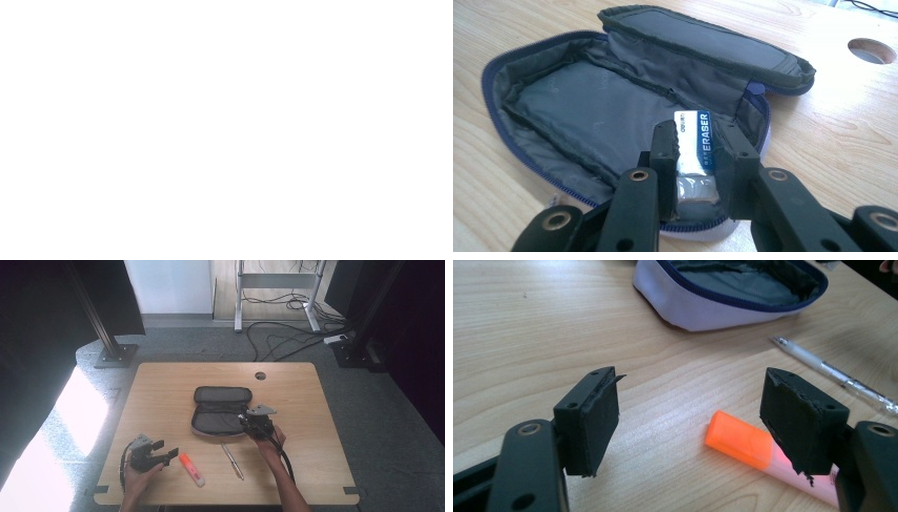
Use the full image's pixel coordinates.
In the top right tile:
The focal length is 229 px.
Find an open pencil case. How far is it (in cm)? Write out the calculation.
Location: (585, 110)
Edges: (502, 140), (778, 48)
Apparent span = sqrt((778 - 502)**2 + (140 - 48)**2) = 291 px
Real span ~ 24.1 cm
Distance from the camera = focal length * real span / apparent span = 229 * 24.1 / 291 = 19.0 cm
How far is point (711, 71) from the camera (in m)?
0.189
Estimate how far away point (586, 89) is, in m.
0.212
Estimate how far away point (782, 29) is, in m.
0.291
